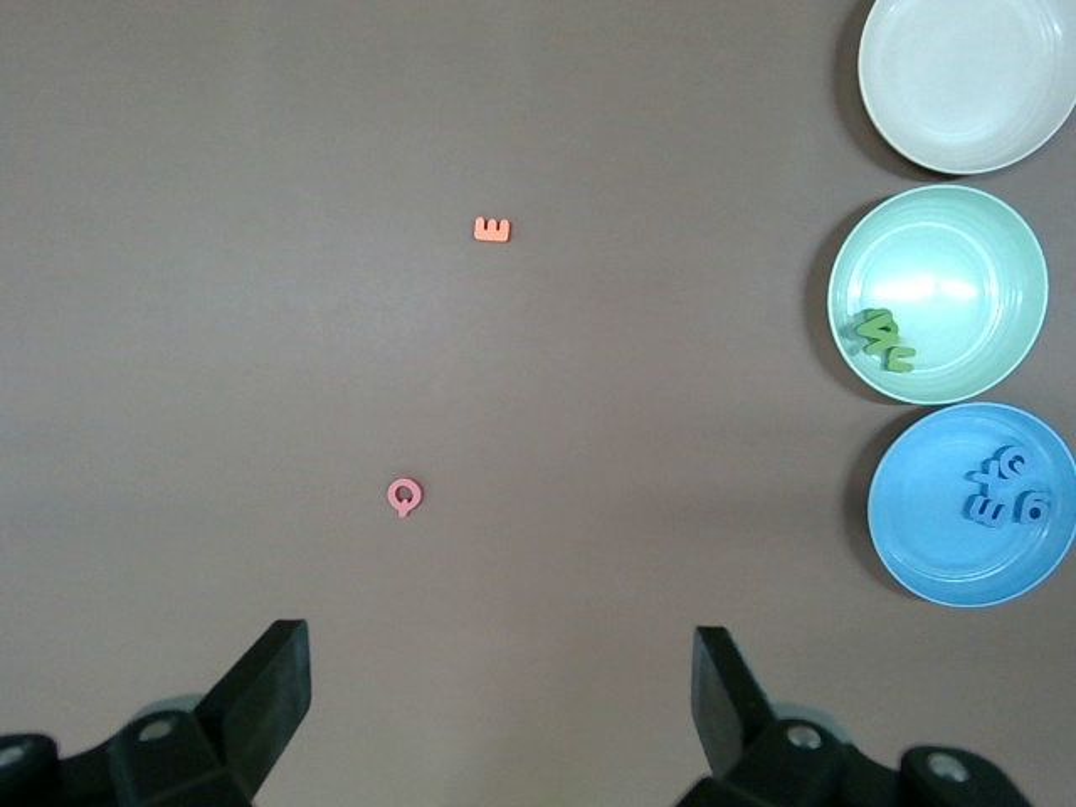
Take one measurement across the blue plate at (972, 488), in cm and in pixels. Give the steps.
Physical size: about 19.5 cm
Opposite edges: (971, 404), (971, 606)
Size in the image = 606 - 404 = 202 px
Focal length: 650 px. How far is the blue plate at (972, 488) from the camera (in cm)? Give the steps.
Distance = focal length * physical size / size in the image = 650 * 19.5 / 202 = 62.7 cm
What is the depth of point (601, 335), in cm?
62.5
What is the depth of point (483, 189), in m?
0.614
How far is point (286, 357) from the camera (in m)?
0.636
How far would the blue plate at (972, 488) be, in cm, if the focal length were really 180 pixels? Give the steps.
Distance = focal length * physical size / size in the image = 180 * 19.5 / 202 = 17.4 cm
